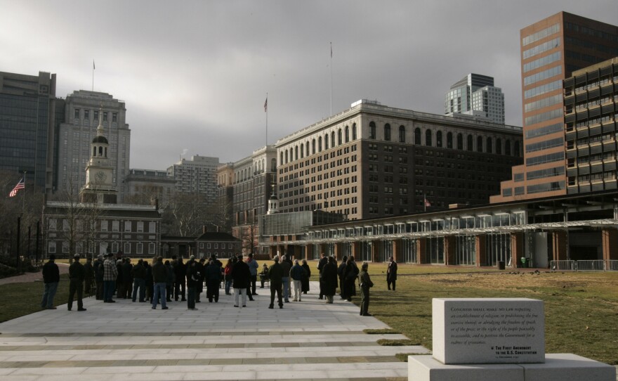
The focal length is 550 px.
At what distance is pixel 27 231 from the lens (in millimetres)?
79125

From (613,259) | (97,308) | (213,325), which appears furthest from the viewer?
(613,259)

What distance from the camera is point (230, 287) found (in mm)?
30734

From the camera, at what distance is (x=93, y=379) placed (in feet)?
30.2

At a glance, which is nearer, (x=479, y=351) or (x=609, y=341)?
(x=479, y=351)

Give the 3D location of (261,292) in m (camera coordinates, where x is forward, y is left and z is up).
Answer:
(29.30, 2.52, -5.44)

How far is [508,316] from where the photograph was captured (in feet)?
26.5

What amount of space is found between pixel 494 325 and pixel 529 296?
18384mm

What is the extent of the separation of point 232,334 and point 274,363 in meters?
3.81

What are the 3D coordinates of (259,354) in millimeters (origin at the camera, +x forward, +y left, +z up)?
(11453, 1030, -3411)

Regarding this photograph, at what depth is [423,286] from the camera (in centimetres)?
3128

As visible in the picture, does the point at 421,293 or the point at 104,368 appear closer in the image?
the point at 104,368

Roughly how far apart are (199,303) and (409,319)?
968 centimetres

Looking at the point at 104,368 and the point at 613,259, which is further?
the point at 613,259

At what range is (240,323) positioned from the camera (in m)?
16.5

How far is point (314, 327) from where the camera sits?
15.5m

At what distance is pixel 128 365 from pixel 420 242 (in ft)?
225

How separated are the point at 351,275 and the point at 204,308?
634 cm

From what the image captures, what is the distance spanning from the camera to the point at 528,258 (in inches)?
2330

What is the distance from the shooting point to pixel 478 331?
26.3 feet

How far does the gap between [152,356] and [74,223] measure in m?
66.3

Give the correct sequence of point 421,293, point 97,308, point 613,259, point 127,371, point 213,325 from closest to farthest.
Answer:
1. point 127,371
2. point 213,325
3. point 97,308
4. point 421,293
5. point 613,259

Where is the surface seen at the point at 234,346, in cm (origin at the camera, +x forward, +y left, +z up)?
(1246, 168, -352)
